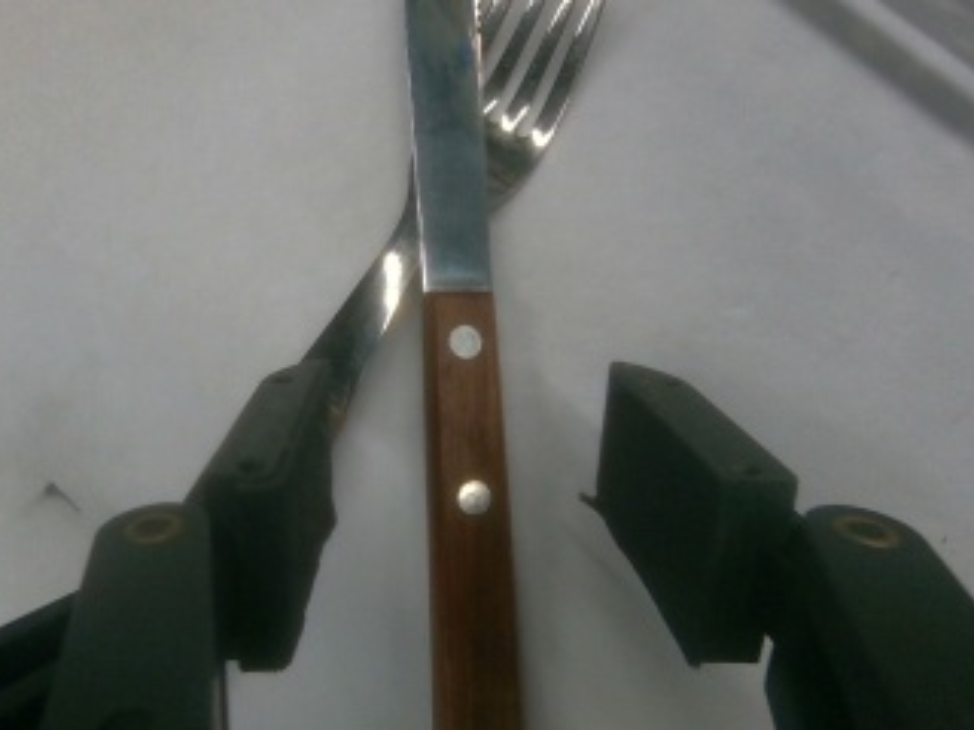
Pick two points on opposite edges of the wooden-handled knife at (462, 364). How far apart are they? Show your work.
Real span ≈ 1.1 cm
Opposite edges: (426, 366), (496, 363)
Span in pixels = sqrt((496 - 426)^2 + (366 - 363)^2) = 70 px
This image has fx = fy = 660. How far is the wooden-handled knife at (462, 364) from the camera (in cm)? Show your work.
Distance = focal length * real span / span in pixels = 660 * 1.1 / 70 = 10.4 cm
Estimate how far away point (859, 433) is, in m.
0.121
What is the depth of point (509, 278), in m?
0.132
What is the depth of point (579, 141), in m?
0.133
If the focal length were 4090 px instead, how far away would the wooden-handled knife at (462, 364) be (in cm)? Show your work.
Distance = focal length * real span / span in pixels = 4090 * 1.1 / 70 = 64.3 cm
